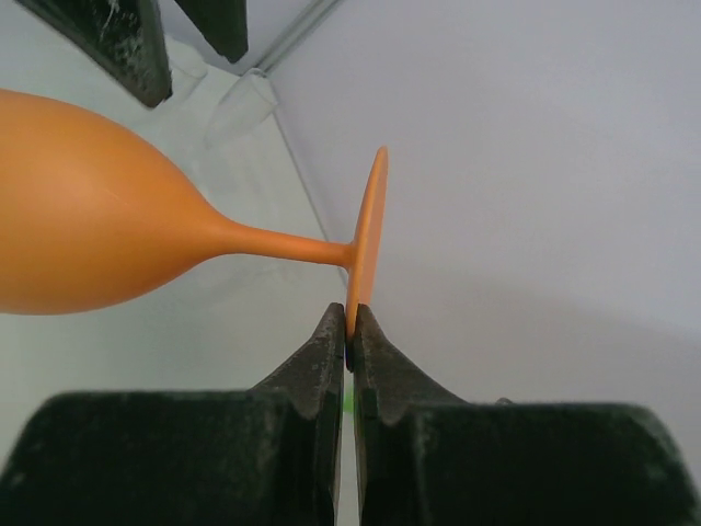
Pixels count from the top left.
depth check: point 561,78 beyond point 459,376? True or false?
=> false
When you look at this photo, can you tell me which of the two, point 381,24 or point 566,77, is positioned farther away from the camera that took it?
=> point 381,24
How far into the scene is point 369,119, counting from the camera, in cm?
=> 83.9
